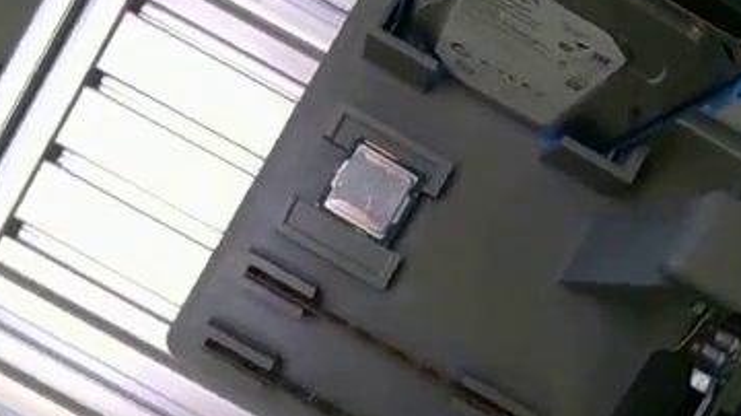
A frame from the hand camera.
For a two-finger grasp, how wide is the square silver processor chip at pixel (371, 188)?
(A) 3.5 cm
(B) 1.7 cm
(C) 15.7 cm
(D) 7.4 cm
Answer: (A)
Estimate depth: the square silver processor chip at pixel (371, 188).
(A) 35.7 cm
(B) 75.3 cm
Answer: (A)
